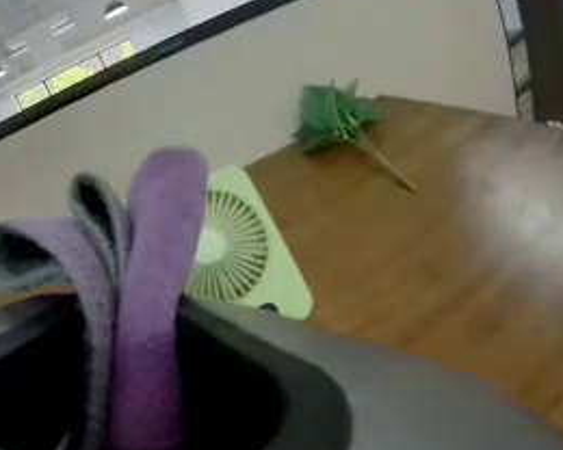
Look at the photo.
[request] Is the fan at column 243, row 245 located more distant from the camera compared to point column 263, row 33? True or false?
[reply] False
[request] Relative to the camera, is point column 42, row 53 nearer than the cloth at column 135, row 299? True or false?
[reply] False
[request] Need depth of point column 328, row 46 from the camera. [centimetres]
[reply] 61.4 cm
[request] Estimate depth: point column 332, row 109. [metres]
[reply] 0.545 m
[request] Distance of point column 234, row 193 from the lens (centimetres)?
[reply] 33.3 cm
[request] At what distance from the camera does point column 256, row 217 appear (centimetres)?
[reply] 33.2 cm
